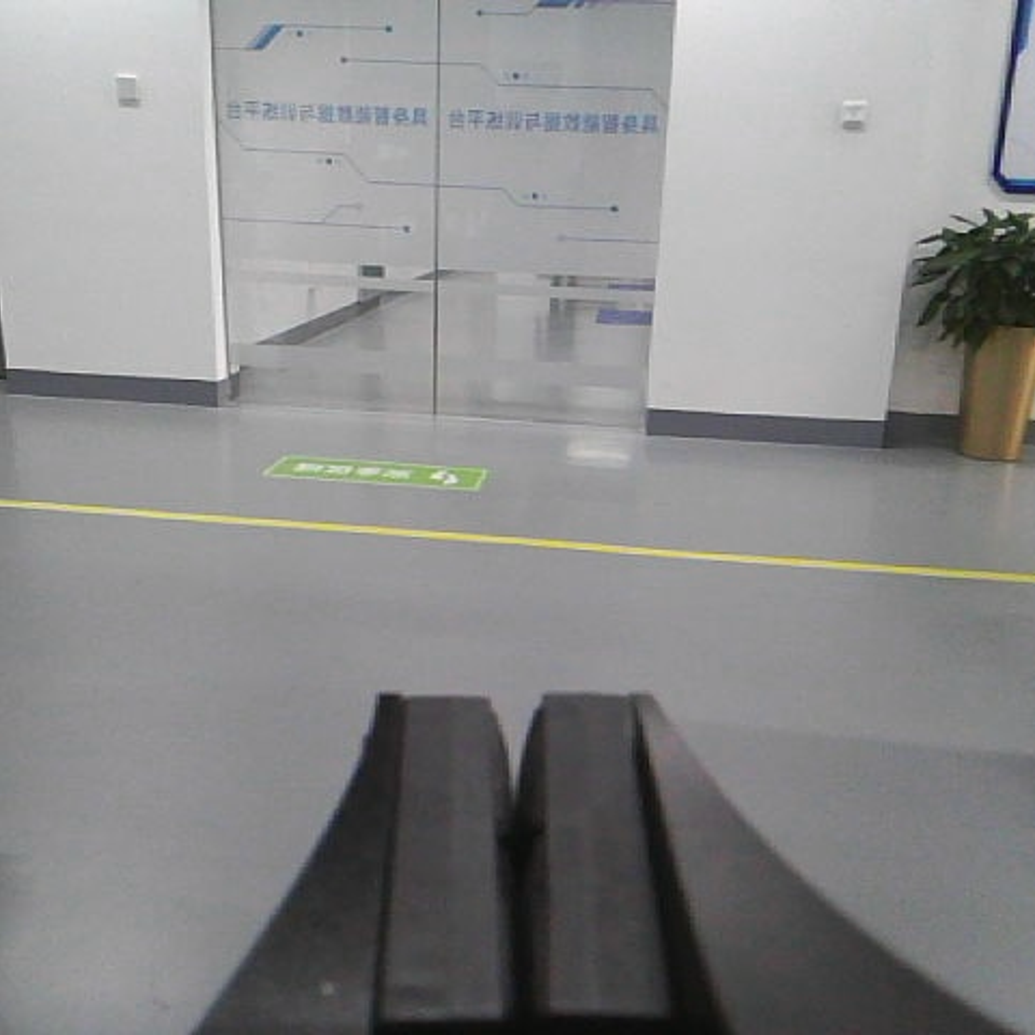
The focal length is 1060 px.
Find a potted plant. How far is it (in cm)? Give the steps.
Position in the image: (1012, 274)
Edges: (970, 454), (1019, 215)
Apparent size = sqrt((1019 - 970)**2 + (454 - 215)**2) = 244 px
Physical size ~ 91.9 cm
Depth = focal length * physical size / apparent size = 1060 * 91.9 / 244 = 399.2 cm
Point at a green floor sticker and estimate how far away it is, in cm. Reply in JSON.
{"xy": [374, 473], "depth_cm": 370.9}
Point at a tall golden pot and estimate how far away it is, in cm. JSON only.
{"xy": [1001, 376], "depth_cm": 408.7}
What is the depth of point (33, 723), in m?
1.996
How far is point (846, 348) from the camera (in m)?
4.228
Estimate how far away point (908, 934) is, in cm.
151.5
